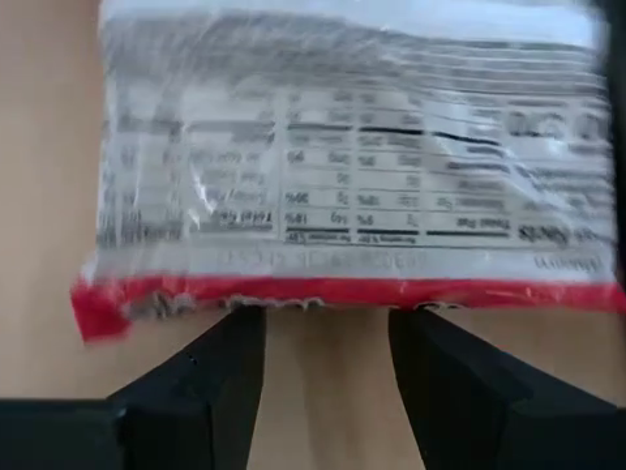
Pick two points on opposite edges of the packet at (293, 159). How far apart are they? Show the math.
Real size ~ 12.1 cm
Edge pixels: (100, 170), (609, 143)
Size in pixels = sqrt((609 - 100)**2 + (170 - 143)**2) = 510 px
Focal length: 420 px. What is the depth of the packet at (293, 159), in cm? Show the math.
Depth = focal length * real size / size in pixels = 420 * 12.1 / 510 = 10.0 cm
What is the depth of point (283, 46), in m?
0.10
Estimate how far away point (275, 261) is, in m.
0.09
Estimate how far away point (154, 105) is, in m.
0.09
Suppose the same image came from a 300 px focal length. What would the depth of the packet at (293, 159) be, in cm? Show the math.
Depth = focal length * real size / size in pixels = 300 * 12.1 / 510 = 7.1 cm
